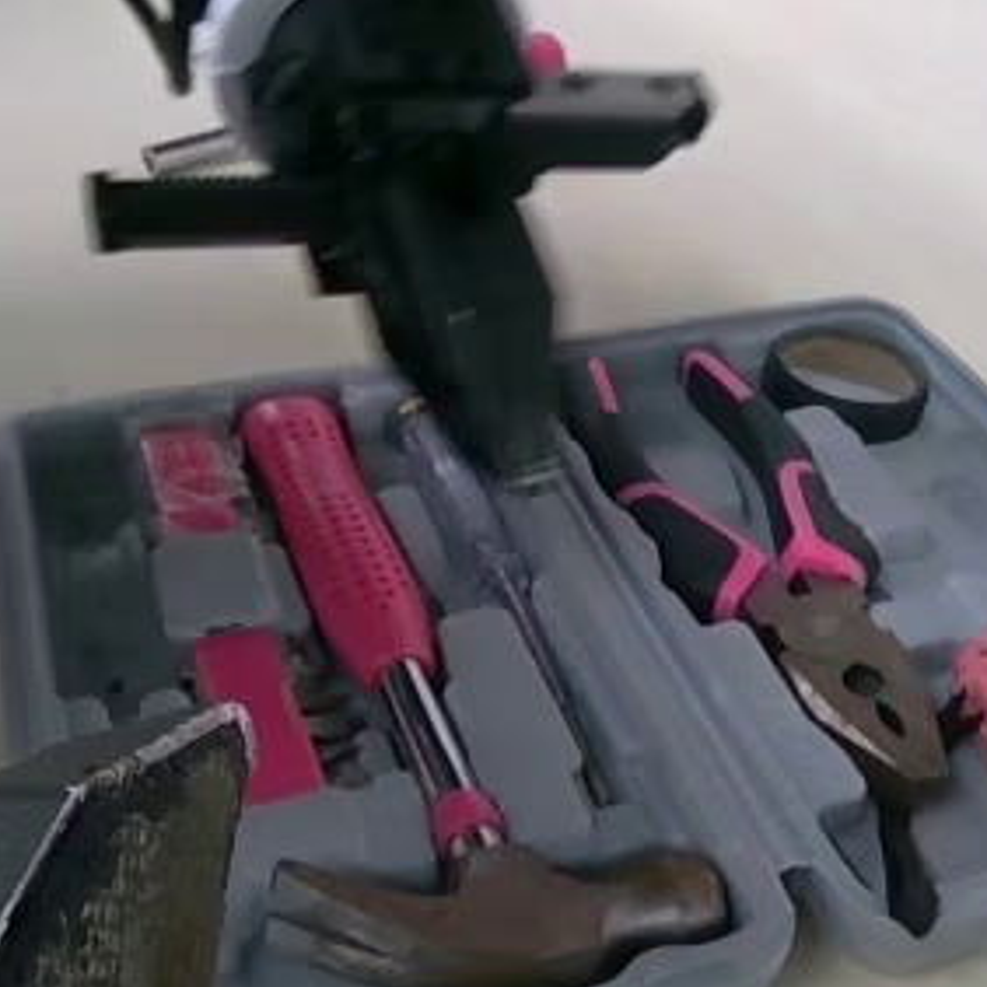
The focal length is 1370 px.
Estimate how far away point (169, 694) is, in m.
0.262
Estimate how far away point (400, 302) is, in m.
0.248
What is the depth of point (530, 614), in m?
0.289
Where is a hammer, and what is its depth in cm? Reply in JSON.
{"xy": [523, 929], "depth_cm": 22.7}
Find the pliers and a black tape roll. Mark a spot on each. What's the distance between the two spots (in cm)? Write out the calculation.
Pliers: at (803, 593), depth ~ 29.7 cm
Black tape roll: at (841, 369), depth ~ 36.1 cm
Offset across the image ~ 6.6 cm
Depth offset = 36.1 - 29.7 = 6.4 cm
Distance = sqrt(offset across the image**2 + depth offset**2) = sqrt(6.6**2 + 6.4**2) = 9.2 cm
